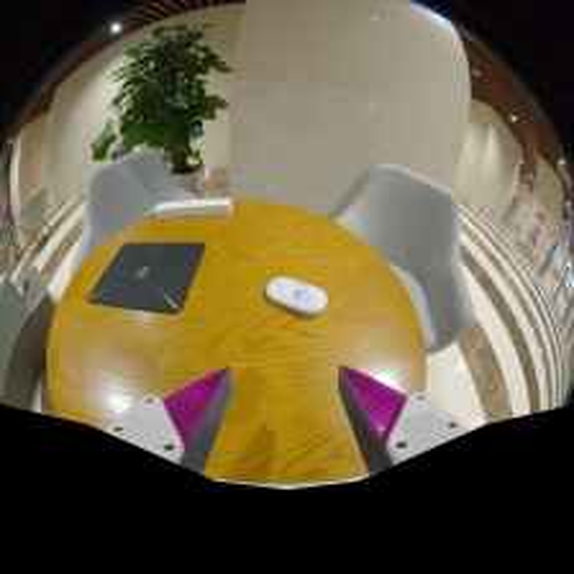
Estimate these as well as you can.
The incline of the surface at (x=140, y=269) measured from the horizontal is 0 deg.
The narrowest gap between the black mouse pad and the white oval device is 14.6 cm.
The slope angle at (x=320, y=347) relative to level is 0 deg.
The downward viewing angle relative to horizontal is 46 deg.
